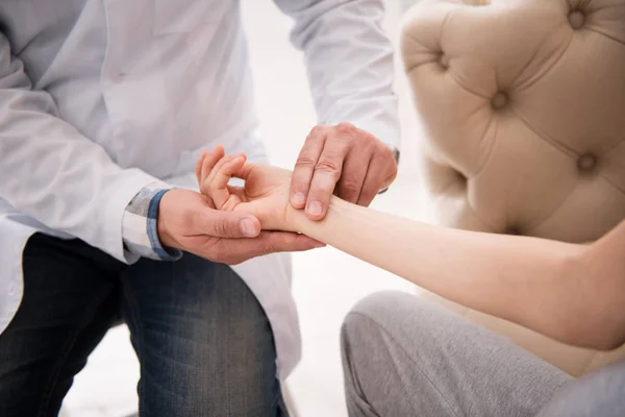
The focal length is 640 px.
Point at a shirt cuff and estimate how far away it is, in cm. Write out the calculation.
Pixel: (146, 224)
Edges: (144, 188), (149, 258)
Span in pixels = √((149 − 144)² + (258 − 188)²) = 70 px
Real span ≈ 7.5 cm
Distance = focal length × real span / span in pixels = 640 × 7.5 / 70 = 68.6 cm
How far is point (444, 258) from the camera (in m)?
0.57
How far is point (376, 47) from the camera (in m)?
0.79
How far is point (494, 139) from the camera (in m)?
0.77
